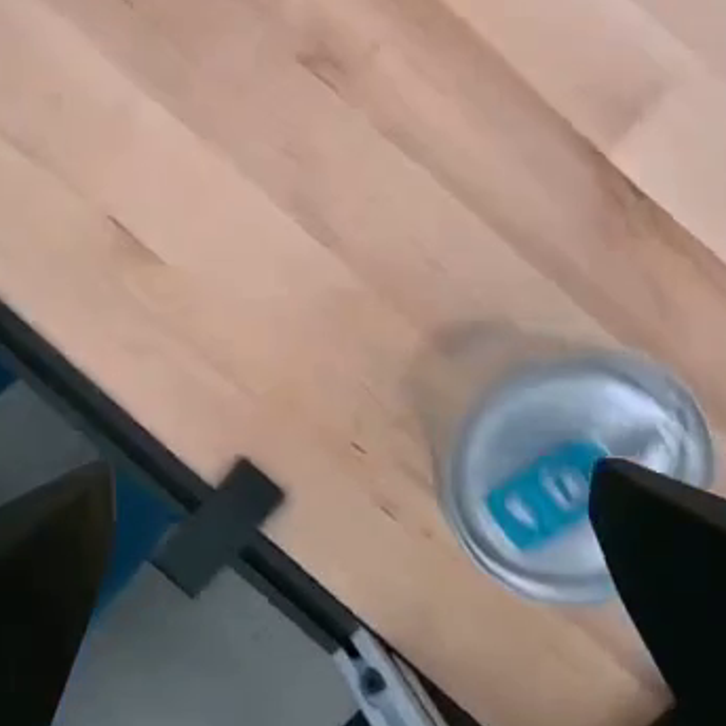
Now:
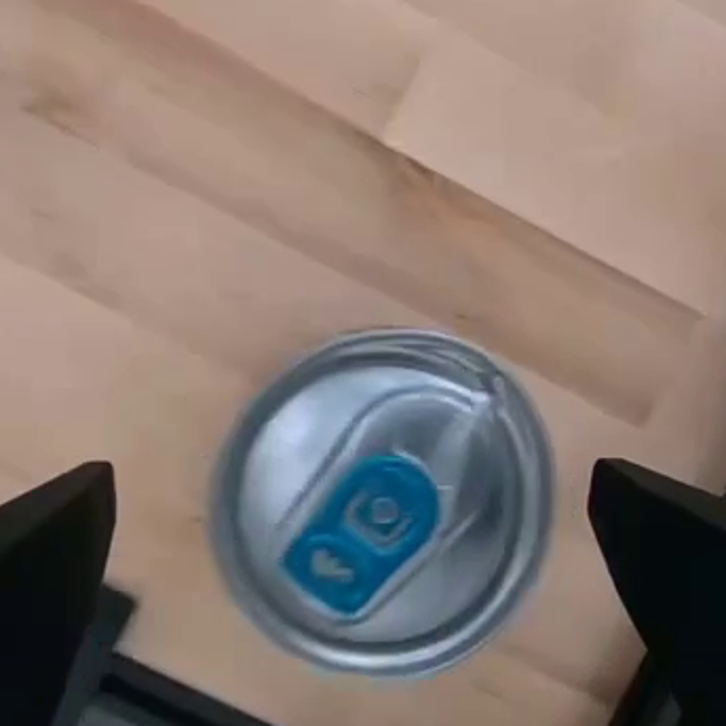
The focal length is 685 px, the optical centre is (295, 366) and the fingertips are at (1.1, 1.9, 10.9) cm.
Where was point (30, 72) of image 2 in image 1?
[309, 27]
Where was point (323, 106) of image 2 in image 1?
[559, 112]
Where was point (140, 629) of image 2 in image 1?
[283, 519]
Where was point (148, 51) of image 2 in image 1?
[416, 28]
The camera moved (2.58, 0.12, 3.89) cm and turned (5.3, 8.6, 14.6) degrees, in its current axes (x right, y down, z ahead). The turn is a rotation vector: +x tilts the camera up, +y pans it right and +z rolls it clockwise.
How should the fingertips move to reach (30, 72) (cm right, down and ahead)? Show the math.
Match in image 1: (309, 27)
Lens distortion: small
With the camera's turn undone = (309, 27) rotated by (-5.3, -8.6, -14.6) degrees = (132, 117)
Shift in x = 132 - 30 = 102 px
Pixels from centre = 132 - 295 = -163 px
Depth = (focal length * move right - pixels from centre * move ahead) / shift = (685 * 2.58 - (-163) * 3.89) / 102 = (1767.3 - (-634.07)) / 102 = 2401.37 / 102 = 23.5 cm
Right of the camera ~ -9.2 cm
Down from the camera ~ -10.2 cm
Offset = (right, down, depth) - fingertips = (-9.2, -10.2, 23.5) - (1.1, 1.9, 10.9) = (-10.3, -12.1, 12.6) cm
Would the fingertips close on that exact spot? no
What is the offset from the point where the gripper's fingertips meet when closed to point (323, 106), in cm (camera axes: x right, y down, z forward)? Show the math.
Match in image 1: (559, 112)
Lens distortion: small
With the camera's turn undone = (559, 112) rotated by (-5.3, -8.6, -14.6) degrees = (383, 148)
Shift in x = 383 - 323 = 60 px
Pixels from centre = 383 - 295 = 88 px
Depth = (focal length * move right - pixels from centre * move ahead) / shift = (685 * 2.58 - 88 * 3.89) / 60 = (1767.3 - 342.32) / 60 = 1424.98 / 60 = 23.7 cm
Right of the camera = (x - centre x) * depth / focal length = (323 - 295) * 23.7 / 685 = 1.0 cm
Down from the camera = (y - centre y) * depth / focal length = (106 - 366) * 23.7 / 685 = -9.0 cm
Offset = (right, down, depth) - fingertips = (1.0, -9.0, 23.7) - (1.1, 1.9, 10.9) = (-0.1, -10.9, 12.8) cm
Would the fingertips close on that exact spot? no
